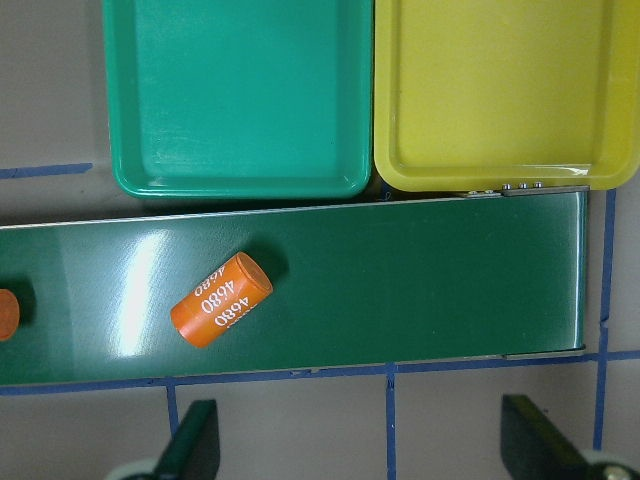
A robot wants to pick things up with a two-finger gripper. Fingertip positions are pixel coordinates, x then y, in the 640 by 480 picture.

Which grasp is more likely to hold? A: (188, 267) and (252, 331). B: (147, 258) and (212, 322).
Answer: A

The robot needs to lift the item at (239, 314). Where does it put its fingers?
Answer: [[196, 270], [247, 326]]

